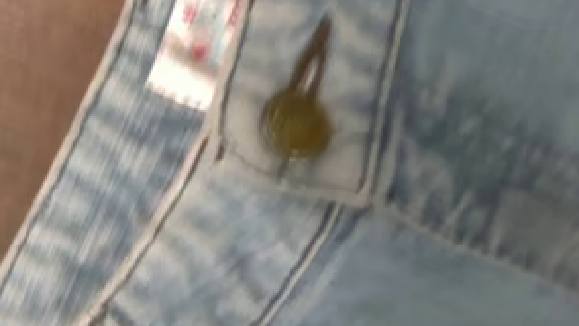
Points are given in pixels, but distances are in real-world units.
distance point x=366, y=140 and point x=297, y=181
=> About 2.2cm.
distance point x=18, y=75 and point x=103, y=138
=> About 2.6cm.
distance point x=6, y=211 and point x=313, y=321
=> About 8.8cm.
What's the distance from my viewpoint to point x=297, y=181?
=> About 17.2cm.
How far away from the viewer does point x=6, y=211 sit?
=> About 16.3cm.
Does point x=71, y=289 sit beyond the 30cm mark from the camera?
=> Nope.
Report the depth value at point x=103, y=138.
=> About 16.3cm.
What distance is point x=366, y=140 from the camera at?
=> About 17.2cm.
